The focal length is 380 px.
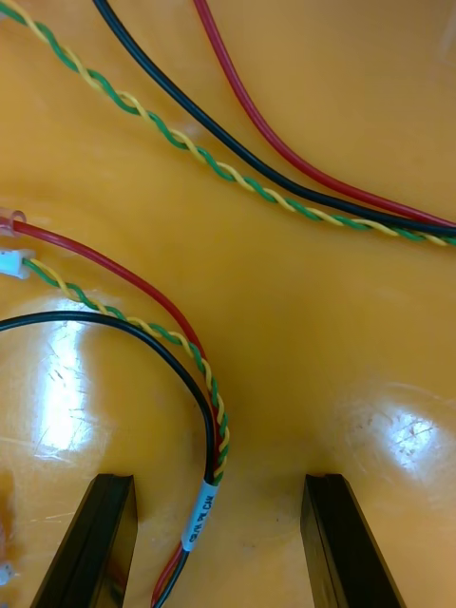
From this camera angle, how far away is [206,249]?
3.09 inches

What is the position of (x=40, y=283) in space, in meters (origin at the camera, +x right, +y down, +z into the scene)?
(-0.039, -0.004, 0.081)

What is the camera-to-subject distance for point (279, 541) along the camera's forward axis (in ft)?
0.35

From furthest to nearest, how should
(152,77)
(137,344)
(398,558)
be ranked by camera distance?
1. (398,558)
2. (137,344)
3. (152,77)

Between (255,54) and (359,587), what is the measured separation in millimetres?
99

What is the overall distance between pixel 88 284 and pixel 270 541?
8.8 cm

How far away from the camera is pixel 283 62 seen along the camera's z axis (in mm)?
67

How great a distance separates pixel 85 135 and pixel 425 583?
0.500 ft

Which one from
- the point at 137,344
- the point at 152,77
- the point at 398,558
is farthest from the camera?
the point at 398,558

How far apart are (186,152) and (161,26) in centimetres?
2.1

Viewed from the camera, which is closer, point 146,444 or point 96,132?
point 96,132

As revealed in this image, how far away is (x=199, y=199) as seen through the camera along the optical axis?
7.5cm

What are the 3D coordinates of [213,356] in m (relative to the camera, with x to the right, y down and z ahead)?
(-0.002, 0.012, 0.087)

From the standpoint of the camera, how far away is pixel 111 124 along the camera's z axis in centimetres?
7.1

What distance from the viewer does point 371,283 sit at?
81mm

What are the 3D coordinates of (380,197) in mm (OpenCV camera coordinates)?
(32, -21, 74)

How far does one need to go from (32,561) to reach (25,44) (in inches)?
5.18

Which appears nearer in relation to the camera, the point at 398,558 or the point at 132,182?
the point at 132,182

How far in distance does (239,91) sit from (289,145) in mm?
13

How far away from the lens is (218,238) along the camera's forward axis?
3.07 inches

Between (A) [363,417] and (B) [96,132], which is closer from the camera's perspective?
(B) [96,132]

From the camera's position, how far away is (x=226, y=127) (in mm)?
71

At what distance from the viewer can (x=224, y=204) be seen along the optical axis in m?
0.07
